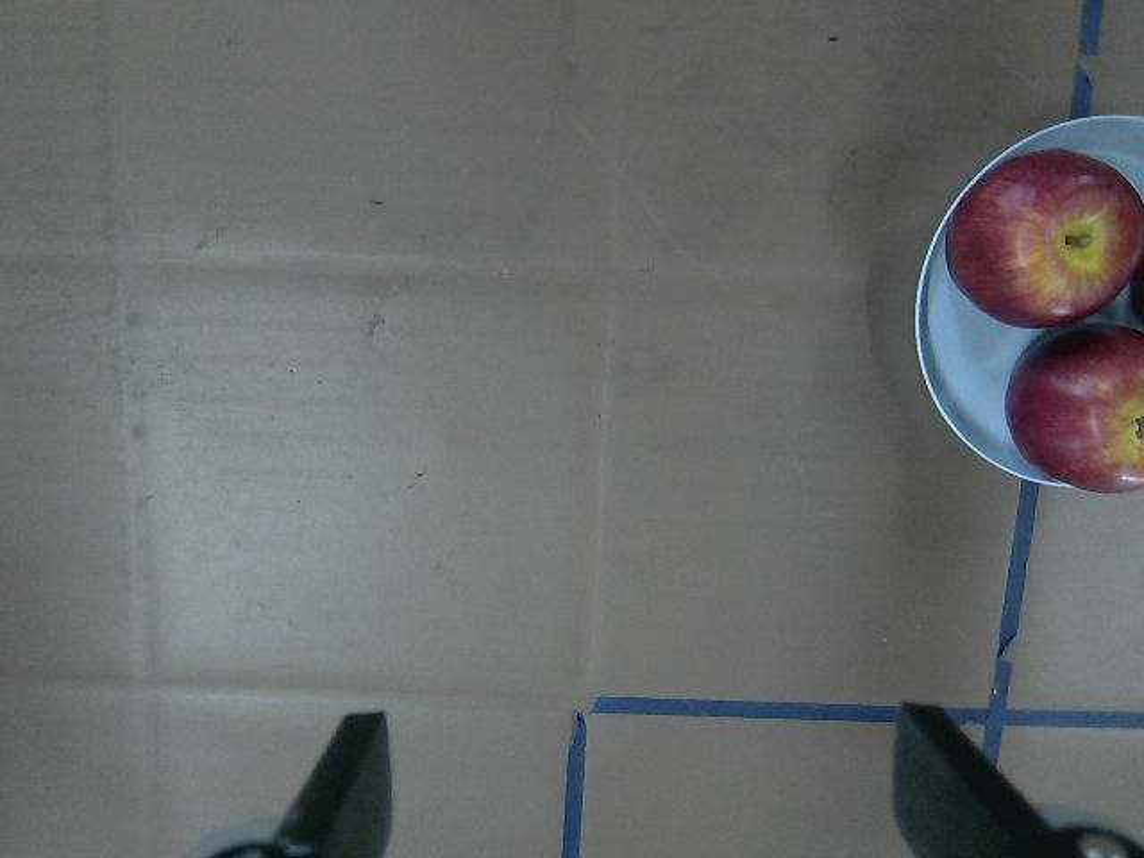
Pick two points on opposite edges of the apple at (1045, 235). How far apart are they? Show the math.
Real size ≈ 7.7 cm
Endpoints: (1045, 151), (1045, 326)
Size in the image = 326 − 151 = 175 px
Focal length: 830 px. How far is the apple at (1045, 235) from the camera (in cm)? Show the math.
Distance = focal length × real size ÷ size in the image = 830 × 7.7 ÷ 175 = 36.5 cm
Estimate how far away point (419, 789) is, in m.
0.47
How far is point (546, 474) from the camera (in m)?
0.45
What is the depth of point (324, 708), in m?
0.47
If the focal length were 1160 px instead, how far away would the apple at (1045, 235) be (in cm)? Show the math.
Distance = focal length × real size ÷ size in the image = 1160 × 7.7 ÷ 175 = 51.0 cm
